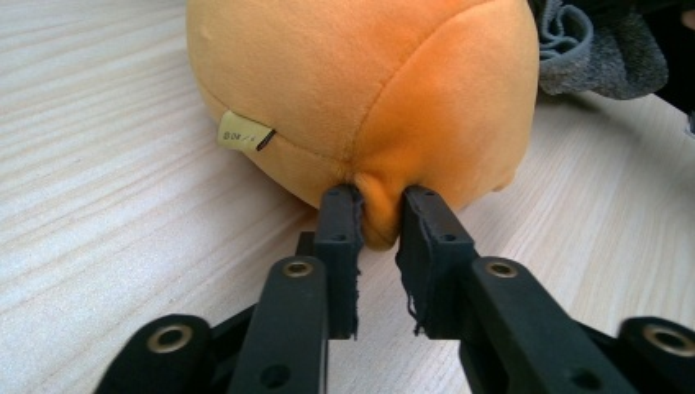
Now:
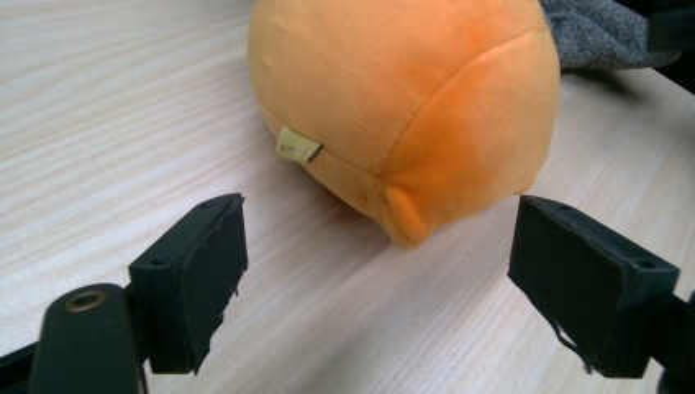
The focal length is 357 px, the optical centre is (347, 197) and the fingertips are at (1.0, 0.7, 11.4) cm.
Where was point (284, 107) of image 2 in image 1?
[227, 87]
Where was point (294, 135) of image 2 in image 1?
[239, 120]
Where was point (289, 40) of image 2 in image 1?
[230, 4]
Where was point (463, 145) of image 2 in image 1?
[442, 121]
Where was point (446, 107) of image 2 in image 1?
[422, 74]
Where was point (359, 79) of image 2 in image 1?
[315, 43]
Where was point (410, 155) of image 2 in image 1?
[381, 134]
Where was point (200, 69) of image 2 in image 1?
[136, 62]
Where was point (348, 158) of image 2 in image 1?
[306, 143]
